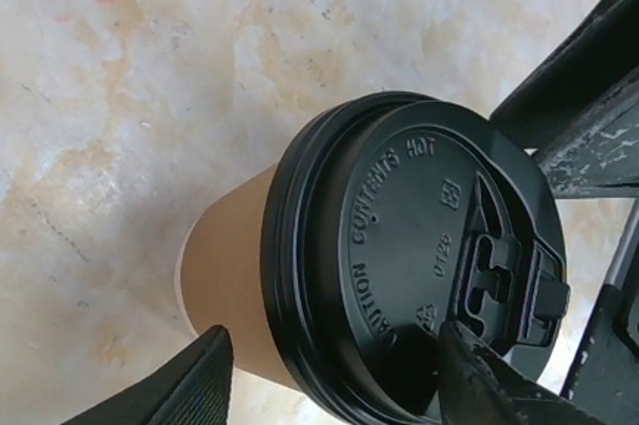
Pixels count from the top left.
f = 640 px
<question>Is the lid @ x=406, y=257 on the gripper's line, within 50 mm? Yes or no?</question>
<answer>yes</answer>
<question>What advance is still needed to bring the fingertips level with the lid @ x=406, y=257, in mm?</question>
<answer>Still 12 mm.</answer>
